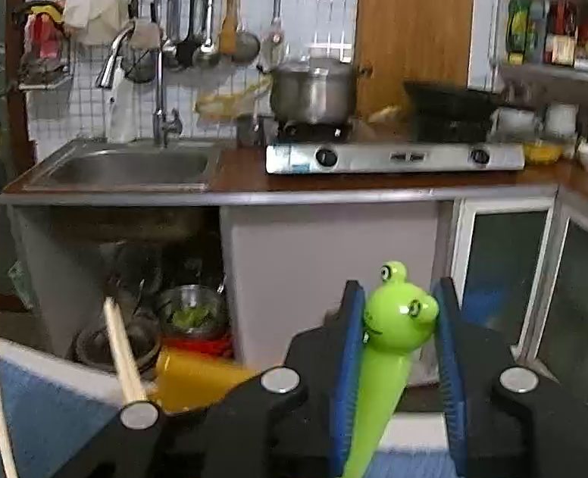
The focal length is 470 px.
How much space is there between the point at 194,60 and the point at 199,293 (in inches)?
27.99

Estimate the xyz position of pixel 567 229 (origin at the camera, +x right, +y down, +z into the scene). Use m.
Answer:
(0.742, -0.007, 1.126)

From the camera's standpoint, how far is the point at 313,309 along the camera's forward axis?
4.233 feet

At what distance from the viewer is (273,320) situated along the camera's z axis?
1.29 meters

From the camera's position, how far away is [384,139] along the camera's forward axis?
120.5 cm

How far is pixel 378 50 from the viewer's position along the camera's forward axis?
4.871ft

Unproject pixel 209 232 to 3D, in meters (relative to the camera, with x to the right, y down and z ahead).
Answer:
(-0.226, -0.012, 1.234)

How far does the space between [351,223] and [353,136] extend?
0.776 ft

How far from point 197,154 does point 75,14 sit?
0.61 metres

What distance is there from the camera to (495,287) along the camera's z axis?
50.36 inches

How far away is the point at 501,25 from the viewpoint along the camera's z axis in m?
1.49

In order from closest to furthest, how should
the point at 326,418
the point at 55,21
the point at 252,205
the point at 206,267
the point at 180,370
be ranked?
the point at 326,418 → the point at 180,370 → the point at 252,205 → the point at 55,21 → the point at 206,267

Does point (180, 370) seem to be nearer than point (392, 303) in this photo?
No

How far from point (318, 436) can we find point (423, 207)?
3.828 ft

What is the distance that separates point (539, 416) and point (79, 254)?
160.6cm

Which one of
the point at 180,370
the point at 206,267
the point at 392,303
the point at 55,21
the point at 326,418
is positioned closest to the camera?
the point at 326,418

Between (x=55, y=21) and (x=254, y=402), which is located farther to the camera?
(x=55, y=21)

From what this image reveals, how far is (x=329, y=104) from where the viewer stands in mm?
1190

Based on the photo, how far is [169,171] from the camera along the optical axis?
1.23m

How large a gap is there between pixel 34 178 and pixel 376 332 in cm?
128.9

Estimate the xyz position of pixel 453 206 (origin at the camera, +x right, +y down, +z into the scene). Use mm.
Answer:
(409, -80, 1152)

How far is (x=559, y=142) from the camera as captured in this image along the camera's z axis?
1.38m
